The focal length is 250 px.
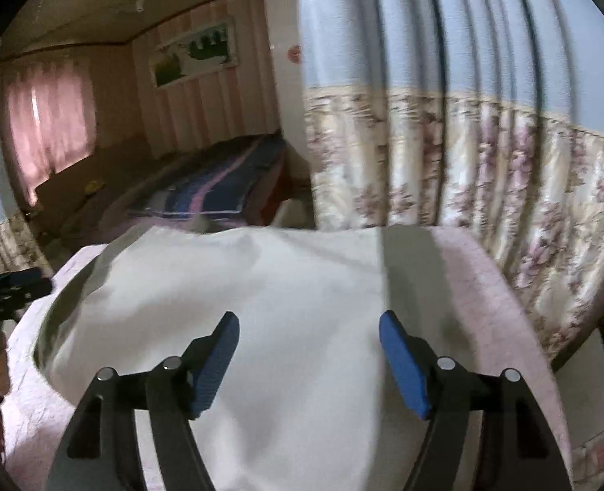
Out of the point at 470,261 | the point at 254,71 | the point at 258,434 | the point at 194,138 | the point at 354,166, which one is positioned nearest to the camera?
the point at 258,434

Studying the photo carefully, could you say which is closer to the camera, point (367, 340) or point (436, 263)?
point (367, 340)

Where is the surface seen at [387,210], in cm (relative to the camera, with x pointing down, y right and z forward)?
(-6.1, 15.1, 41.9)

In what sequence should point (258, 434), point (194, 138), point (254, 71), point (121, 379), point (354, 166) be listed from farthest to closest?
point (194, 138)
point (254, 71)
point (354, 166)
point (258, 434)
point (121, 379)

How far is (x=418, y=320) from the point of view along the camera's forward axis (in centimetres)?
18.5

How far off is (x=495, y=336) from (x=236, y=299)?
0.951ft

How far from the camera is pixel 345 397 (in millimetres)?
162

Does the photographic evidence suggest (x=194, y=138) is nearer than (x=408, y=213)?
No

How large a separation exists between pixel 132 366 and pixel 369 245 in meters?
0.294

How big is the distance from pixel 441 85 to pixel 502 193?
0.747ft

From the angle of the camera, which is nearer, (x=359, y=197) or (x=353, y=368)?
(x=353, y=368)

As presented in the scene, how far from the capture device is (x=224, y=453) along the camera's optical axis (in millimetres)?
138

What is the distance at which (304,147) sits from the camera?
7.847ft

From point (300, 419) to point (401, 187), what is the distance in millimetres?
361

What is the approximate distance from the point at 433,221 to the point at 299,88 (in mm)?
2198

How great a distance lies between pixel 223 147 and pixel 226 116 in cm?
69.1

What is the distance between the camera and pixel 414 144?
0.336 meters

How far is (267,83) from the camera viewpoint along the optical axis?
8.226 feet

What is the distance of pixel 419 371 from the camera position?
6.9cm

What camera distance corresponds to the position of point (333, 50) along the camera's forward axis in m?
0.281

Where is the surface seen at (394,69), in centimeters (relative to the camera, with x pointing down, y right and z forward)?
(-25.7, 13.3, 27.9)

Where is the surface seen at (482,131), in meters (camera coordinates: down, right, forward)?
(-0.189, 0.294, 0.296)

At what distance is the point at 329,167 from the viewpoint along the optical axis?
45.1 cm
